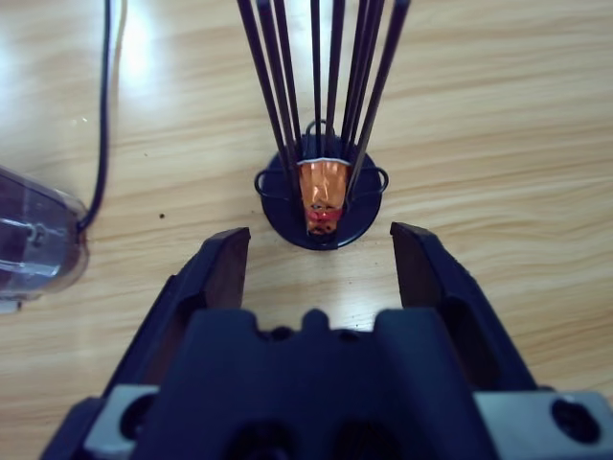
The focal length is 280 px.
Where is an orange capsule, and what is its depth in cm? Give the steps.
Location: (321, 192)
Opposite edges: (302, 197), (345, 194)
Span in pixels = √((345 - 302)² + (197 - 194)²) = 43 px
Real span ≈ 2.5 cm
Distance = focal length · real span / span in pixels = 280 · 2.5 / 43 = 16.3 cm
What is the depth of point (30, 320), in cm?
24.6
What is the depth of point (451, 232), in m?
0.26
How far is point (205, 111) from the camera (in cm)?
28.1
